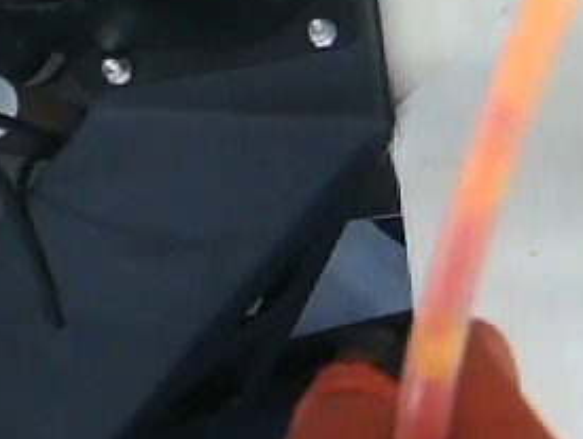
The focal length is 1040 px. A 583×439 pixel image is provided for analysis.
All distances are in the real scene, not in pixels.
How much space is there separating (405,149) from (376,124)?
0.57 inches

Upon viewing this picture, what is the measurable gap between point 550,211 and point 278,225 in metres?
0.09

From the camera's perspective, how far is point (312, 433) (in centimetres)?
9.3

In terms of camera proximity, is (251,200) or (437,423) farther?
(251,200)

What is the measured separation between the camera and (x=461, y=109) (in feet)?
1.10

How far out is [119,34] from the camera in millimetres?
337

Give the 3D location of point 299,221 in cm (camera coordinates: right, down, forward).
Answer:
(0.3, 0.1, 35.8)

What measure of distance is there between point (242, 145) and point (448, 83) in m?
0.07

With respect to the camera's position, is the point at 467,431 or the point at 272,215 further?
the point at 272,215

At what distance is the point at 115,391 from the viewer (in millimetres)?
422

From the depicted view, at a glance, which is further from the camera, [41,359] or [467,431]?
[41,359]

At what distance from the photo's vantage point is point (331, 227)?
1.239ft

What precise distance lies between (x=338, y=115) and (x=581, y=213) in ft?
0.27

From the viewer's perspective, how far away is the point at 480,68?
13.17 inches

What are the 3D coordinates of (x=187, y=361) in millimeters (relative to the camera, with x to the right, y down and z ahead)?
(-39, 54, 411)

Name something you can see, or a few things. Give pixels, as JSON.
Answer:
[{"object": "stick", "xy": [545, 26]}]

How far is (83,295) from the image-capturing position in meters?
0.40

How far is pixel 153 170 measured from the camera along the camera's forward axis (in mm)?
365
